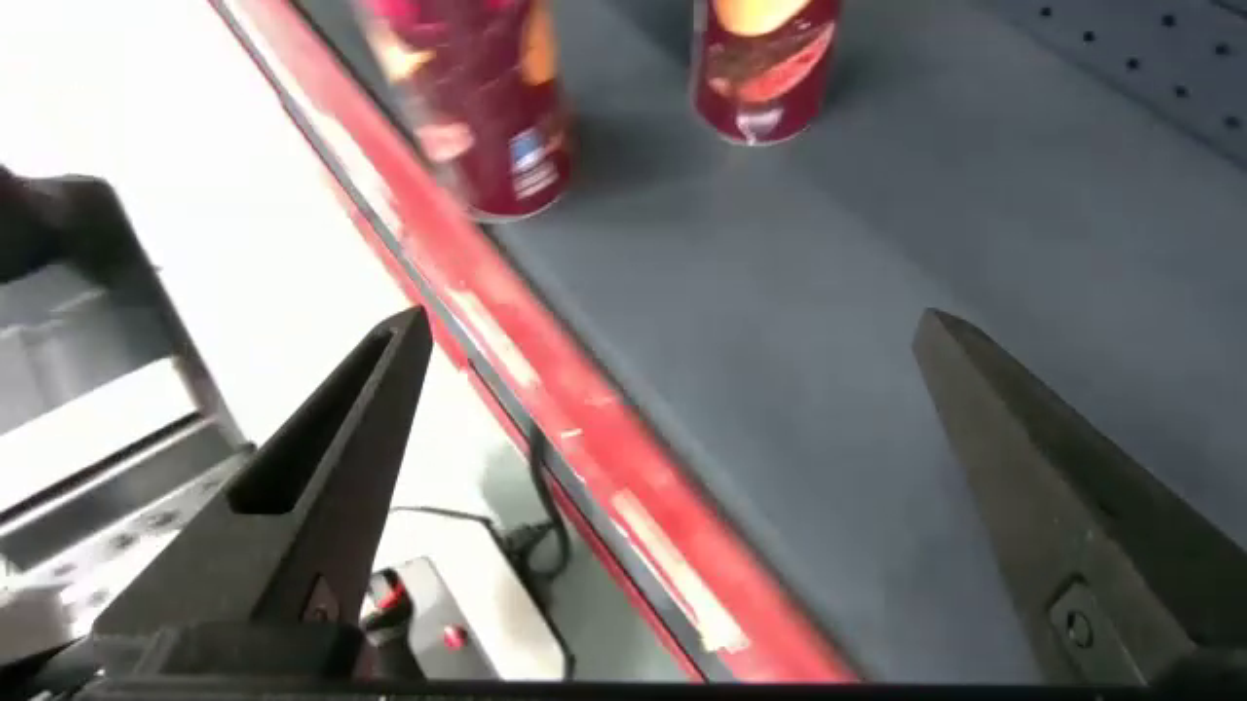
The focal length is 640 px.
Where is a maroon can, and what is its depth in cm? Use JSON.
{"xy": [764, 37], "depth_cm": 25.4}
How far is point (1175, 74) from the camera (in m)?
0.298
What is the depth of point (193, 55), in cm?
165.6
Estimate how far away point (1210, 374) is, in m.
0.253
